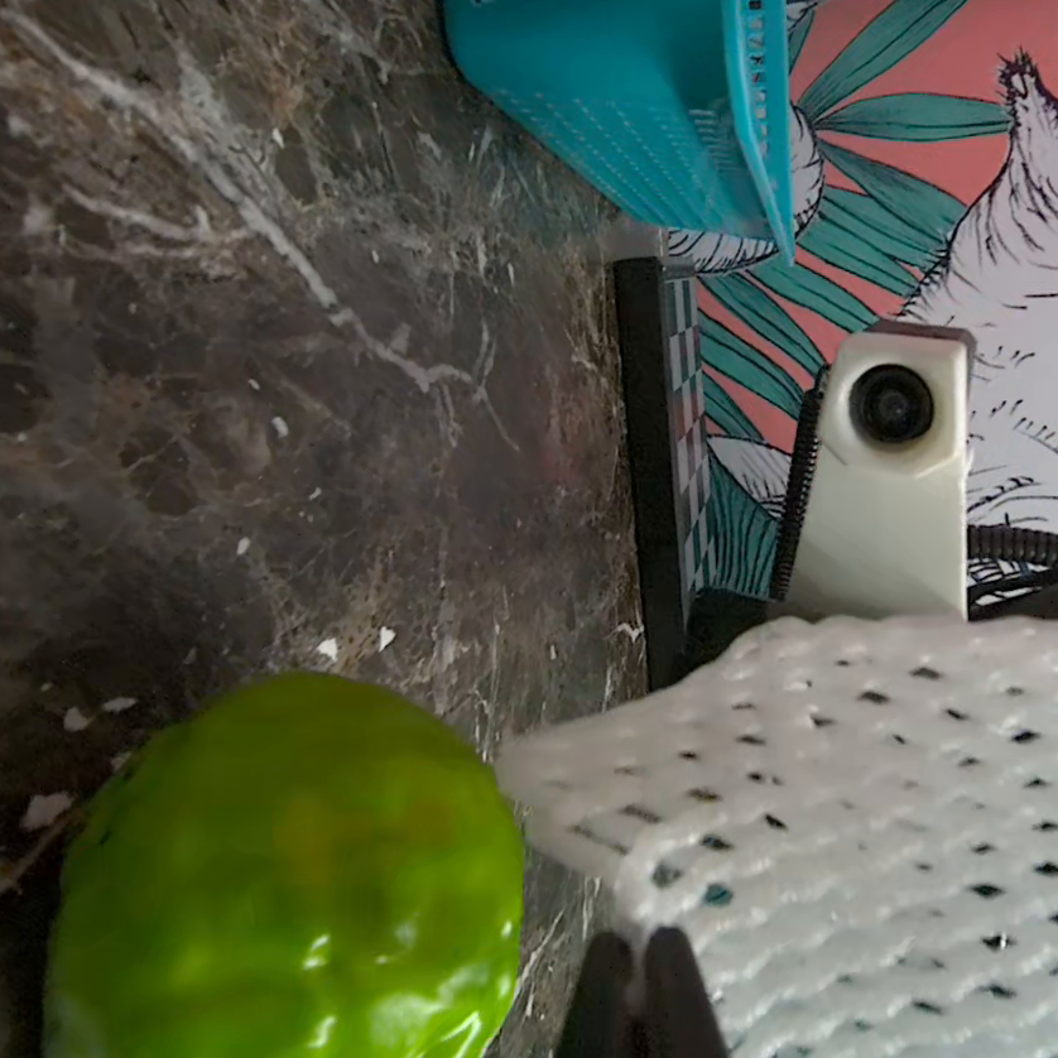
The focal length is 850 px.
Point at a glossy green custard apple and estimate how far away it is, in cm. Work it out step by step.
Pixel: (289, 914)
Edge pixels: (55, 923), (517, 978)
Size in the image = sqrt((517 - 55)**2 + (978 - 923)**2) = 465 px
Physical size ~ 6.7 cm
Depth = focal length * physical size / size in the image = 850 * 6.7 / 465 = 12.2 cm
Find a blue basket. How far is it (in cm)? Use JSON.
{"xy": [643, 73], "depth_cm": 26.8}
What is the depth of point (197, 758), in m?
0.130
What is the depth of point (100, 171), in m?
0.153
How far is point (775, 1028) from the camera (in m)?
0.104
